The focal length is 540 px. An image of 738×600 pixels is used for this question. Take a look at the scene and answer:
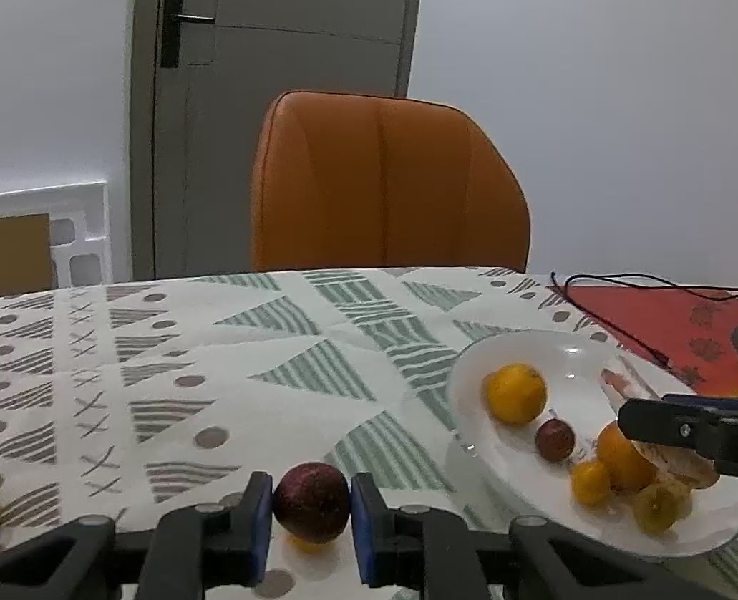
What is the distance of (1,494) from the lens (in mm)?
201

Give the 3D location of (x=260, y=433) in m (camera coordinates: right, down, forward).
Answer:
(-0.058, 0.072, 0.279)

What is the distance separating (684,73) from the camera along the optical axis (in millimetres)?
802

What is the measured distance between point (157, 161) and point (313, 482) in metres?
1.553

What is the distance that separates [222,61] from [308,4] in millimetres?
322

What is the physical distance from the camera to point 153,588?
0.064 m

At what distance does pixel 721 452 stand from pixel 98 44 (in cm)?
161.9

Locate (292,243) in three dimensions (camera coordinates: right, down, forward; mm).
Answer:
(-95, -71, 659)

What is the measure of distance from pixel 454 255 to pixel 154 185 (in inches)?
41.35

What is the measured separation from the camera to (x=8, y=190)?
130.0 centimetres

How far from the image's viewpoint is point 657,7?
819mm

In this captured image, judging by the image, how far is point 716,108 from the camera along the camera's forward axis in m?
0.756

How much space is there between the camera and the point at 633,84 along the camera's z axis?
0.923 metres

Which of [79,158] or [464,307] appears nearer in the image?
[464,307]

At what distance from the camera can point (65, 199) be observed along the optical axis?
137.7 centimetres

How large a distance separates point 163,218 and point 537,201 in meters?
1.085

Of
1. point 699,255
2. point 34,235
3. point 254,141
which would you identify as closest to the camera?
point 699,255

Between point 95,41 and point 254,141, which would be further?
point 254,141

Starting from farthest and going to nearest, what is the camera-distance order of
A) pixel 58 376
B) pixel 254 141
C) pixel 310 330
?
pixel 254 141
pixel 310 330
pixel 58 376

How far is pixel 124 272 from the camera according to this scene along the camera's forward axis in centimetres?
155.4

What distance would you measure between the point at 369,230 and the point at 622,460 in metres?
0.579

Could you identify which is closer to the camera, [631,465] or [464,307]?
[631,465]

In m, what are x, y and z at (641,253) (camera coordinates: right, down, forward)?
(0.544, -0.104, 0.965)
